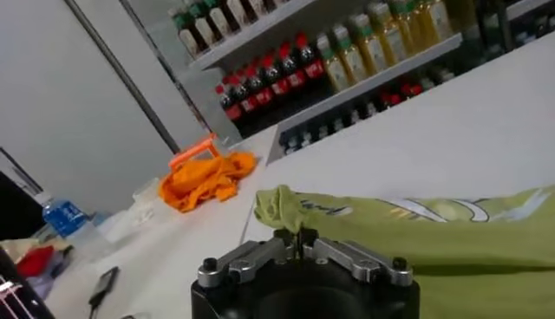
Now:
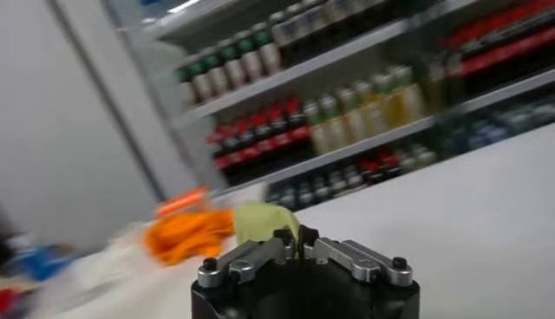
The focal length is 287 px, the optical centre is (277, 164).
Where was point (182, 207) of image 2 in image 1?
[194, 155]
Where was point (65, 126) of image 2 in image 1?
[80, 98]
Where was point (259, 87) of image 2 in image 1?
[264, 25]
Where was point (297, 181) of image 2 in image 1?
[315, 125]
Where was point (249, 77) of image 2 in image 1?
[250, 15]
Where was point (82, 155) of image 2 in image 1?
[101, 125]
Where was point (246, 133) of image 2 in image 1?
[256, 79]
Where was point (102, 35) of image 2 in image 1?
out of view
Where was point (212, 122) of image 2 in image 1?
[219, 72]
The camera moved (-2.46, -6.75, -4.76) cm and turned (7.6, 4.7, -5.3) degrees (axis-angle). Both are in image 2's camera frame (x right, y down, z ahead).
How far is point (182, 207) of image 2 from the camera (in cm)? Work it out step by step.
Match in image 1: (194, 155)
Lens distortion: small
With the camera's turn undone = (194, 155) rotated by (-7.6, -4.7, 5.3) degrees = (167, 184)
Disparity in y = 184 - 207 = -23 px
Pixels from centre = 184 - 164 = 20 px
Depth = (focal length · move down - pixels from centre · move ahead) / disparity = (287 · (-6.75) - 20 · (-4.76)) / (-23) = (-1937.25 - (-95.2)) / (-23) = -1842.05 / (-23) = 80.1 cm
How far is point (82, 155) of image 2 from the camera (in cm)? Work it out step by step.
Match in image 1: (101, 125)
Lens distortion: small
With the camera's turn undone = (101, 125) rotated by (-7.6, -4.7, 5.3) degrees = (72, 144)
Disparity in y = 144 - 155 = -11 px
Pixels from centre = 144 - 164 = -20 px
Depth = (focal length · move down - pixels from centre · move ahead) / disparity = (287 · (-6.75) - (-20) · (-4.76)) / (-11) = (-1937.25 - 95.2) / (-11) = -2032.45 / (-11) = 184.8 cm
